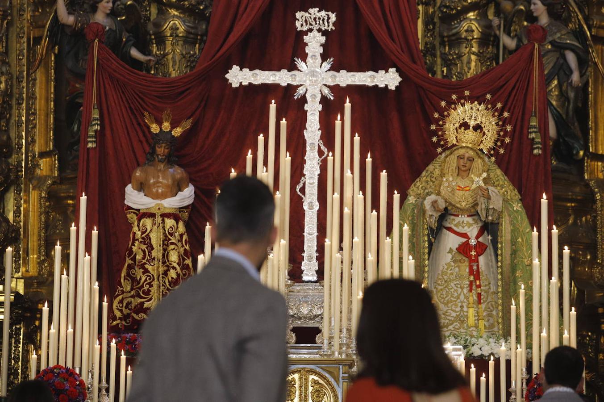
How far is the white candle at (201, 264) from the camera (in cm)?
1256.6
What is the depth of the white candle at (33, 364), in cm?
1310.9
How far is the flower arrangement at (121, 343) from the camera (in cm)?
1434.4
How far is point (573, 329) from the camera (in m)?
12.406
